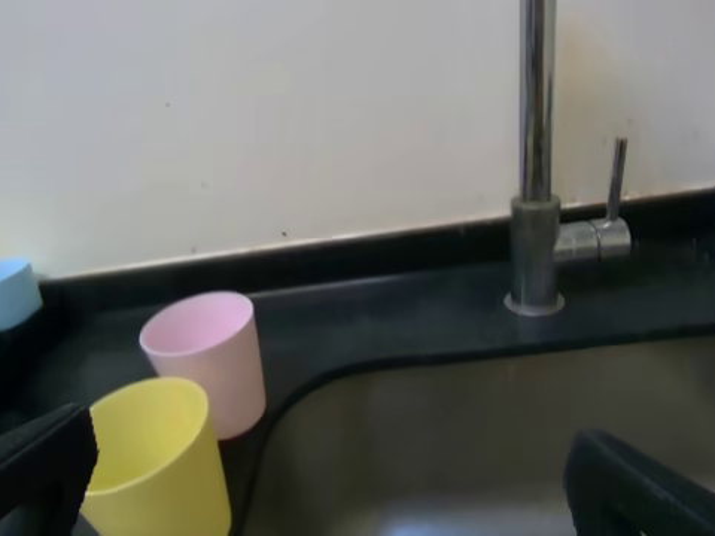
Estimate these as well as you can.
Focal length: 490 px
(1) If a radar at the camera scanned the scene, which of the yellow cup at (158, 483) or the faucet would give the shorter echo delay?
Solution: the yellow cup
(2) Judged from the camera's view, is the sentence 'the yellow cup is not on the gripper's left' true or false?
Solution: false
(3) Facing the camera, which way do I nudge the yellow cup so it gets nearer the faucet, my left or right?
Solution: left
(4) Suppose a cable pulls the faucet and the yellow cup toward the lens at the same speed. Does the faucet arrive first?
Solution: no
(5) Viewing this photo on a small screen that starts at the top and scrolls down, which of the faucet or the yellow cup comes into view last?
Solution: the yellow cup
(6) Discarding the one that sits lower in the picture, which of the faucet or the yellow cup is kept?
Solution: the faucet
